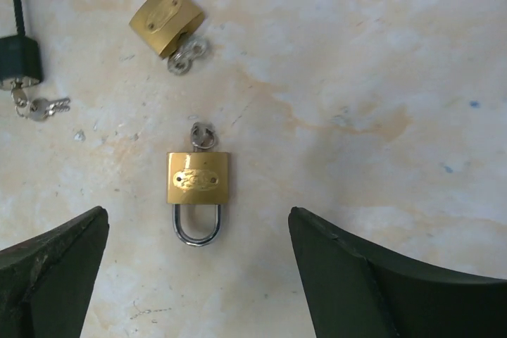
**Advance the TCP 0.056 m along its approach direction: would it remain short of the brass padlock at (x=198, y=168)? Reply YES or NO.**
NO

